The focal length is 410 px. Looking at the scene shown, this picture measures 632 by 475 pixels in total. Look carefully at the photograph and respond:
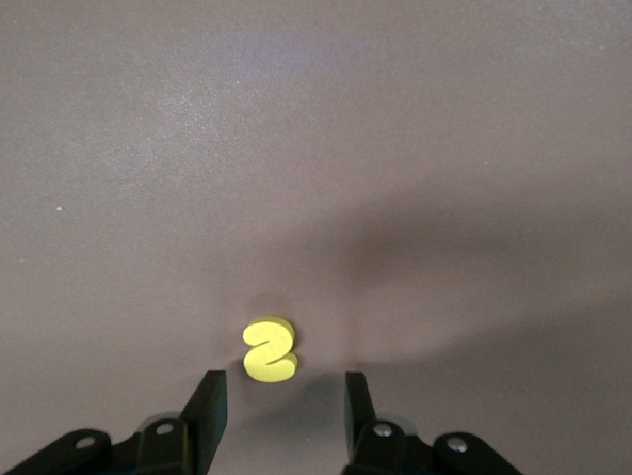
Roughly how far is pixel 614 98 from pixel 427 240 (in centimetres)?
8.2

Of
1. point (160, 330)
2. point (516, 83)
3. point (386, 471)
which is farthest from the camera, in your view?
point (160, 330)

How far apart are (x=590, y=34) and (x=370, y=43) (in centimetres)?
7.7

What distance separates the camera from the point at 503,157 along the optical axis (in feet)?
0.499

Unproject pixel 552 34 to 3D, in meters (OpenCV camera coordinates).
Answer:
(0.084, -0.072, 0.146)

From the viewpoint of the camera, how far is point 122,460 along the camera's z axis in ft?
0.355

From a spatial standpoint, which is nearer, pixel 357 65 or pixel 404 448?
pixel 404 448

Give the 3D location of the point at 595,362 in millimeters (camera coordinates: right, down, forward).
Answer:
(110, 49, 161)

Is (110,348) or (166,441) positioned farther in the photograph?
(110,348)

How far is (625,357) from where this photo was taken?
0.160 metres

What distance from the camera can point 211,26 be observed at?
0.499 ft

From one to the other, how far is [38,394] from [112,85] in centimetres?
13.4

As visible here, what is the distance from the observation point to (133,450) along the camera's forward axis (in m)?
0.112

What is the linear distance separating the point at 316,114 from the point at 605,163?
0.108 m

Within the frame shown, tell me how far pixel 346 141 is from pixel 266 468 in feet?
0.461

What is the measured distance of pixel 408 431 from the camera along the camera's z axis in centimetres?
16.4

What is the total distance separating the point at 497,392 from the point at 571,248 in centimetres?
6.4

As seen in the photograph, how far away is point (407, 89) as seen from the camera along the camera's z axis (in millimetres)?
151

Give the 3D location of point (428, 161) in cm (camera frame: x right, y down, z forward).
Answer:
(4.2, -2.8, 15.4)

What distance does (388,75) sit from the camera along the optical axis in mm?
151

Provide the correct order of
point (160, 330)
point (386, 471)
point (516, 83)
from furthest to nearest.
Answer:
1. point (160, 330)
2. point (516, 83)
3. point (386, 471)

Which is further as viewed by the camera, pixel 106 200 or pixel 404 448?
pixel 106 200

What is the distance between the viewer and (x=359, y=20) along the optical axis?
0.488 feet
